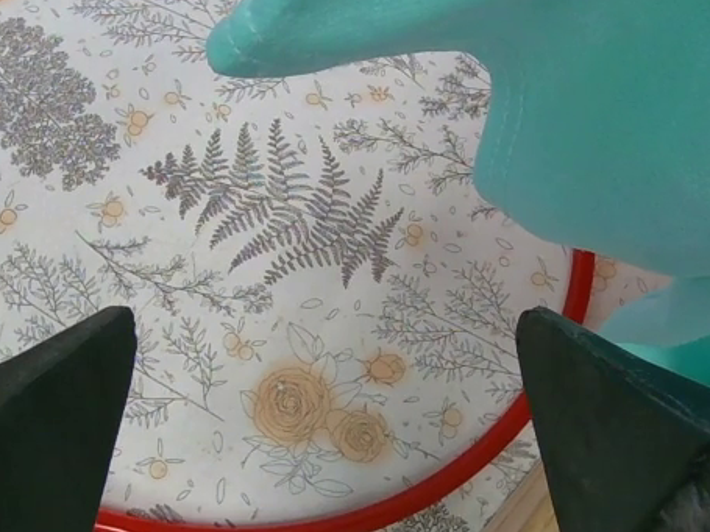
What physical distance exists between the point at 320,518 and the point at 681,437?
299mm

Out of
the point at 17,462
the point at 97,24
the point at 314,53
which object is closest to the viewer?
the point at 17,462

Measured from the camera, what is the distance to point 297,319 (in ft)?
1.260

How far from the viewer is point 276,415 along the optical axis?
369 millimetres

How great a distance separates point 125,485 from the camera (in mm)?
351

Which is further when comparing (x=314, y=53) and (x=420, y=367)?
(x=420, y=367)

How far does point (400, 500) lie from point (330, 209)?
0.548 feet

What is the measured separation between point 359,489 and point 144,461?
11.5cm

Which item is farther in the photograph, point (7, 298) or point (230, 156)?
point (230, 156)

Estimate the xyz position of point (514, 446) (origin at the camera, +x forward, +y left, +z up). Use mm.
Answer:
(377, -87, -99)

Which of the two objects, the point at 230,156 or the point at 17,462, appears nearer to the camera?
the point at 17,462

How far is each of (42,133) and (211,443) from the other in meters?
0.212

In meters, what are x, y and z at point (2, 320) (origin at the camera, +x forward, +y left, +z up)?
(0.366, 0.196, -0.030)

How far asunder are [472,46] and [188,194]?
283mm

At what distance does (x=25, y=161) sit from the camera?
1.288ft

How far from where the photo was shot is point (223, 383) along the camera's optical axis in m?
0.370

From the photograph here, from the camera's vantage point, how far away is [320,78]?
0.428 metres

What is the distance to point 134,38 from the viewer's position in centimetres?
42.3

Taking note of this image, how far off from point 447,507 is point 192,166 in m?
0.242

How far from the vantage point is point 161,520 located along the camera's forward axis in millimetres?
348

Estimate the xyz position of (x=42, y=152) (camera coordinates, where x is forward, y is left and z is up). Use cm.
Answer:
(39.5, 18.8, 6.9)

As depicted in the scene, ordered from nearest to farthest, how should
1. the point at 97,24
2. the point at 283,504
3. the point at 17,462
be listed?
the point at 17,462 → the point at 283,504 → the point at 97,24

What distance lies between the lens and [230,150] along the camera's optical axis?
0.408 metres
